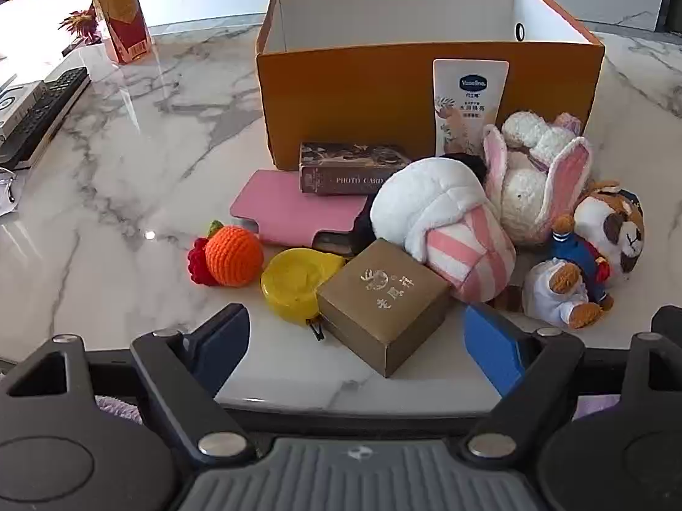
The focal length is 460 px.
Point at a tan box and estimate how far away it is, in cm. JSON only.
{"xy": [383, 302], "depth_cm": 26.1}
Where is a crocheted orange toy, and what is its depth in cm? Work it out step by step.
Location: (229, 258)
Edge pixels: (223, 285), (228, 225)
Apparent span = sqrt((228 - 223)^2 + (285 - 225)^2) = 60 px
True span ≈ 4.2 cm
Depth = focal length * true span / apparent span = 460 * 4.2 / 60 = 32.2 cm
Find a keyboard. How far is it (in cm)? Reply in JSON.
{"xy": [34, 133], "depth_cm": 45.4}
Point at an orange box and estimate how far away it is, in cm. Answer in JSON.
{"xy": [420, 16], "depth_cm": 53.4}
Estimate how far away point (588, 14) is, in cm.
170.4
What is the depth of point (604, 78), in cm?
54.5
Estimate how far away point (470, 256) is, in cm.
26.6
